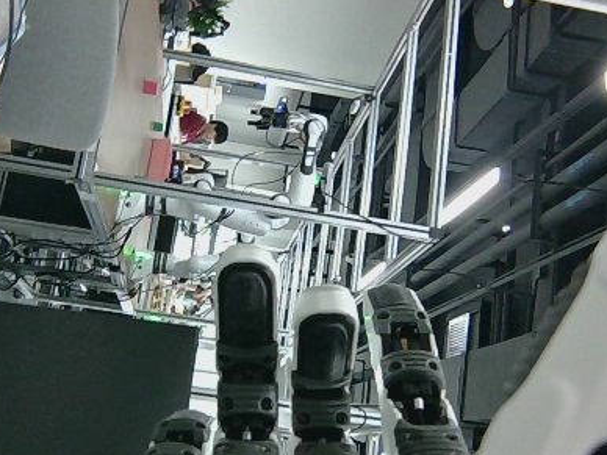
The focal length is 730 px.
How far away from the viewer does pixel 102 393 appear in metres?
0.664

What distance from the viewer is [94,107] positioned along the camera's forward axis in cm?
166.0

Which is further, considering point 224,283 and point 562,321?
point 224,283

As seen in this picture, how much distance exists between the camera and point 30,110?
1.618 m

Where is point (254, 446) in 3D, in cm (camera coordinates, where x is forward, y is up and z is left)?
(19.0, -5.9, 1.3)

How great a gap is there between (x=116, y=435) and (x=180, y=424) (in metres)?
0.507

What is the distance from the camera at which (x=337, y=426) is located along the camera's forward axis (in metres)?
0.212

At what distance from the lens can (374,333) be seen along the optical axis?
8.12 inches

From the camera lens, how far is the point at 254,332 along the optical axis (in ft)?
0.702

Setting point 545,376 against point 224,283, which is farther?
point 224,283

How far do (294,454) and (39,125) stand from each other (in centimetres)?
156.0

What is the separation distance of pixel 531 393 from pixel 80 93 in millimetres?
1671

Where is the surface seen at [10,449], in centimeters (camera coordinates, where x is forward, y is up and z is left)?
(64.9, -20.6, 27.3)

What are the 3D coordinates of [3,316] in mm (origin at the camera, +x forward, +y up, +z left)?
(678, -85, 287)

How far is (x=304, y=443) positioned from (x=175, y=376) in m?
0.485

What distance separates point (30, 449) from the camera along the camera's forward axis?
650 mm

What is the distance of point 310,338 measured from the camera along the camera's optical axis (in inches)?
8.68

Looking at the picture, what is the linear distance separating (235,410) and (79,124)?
1554mm

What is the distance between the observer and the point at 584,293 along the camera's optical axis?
99mm

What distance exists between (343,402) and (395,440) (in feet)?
0.144
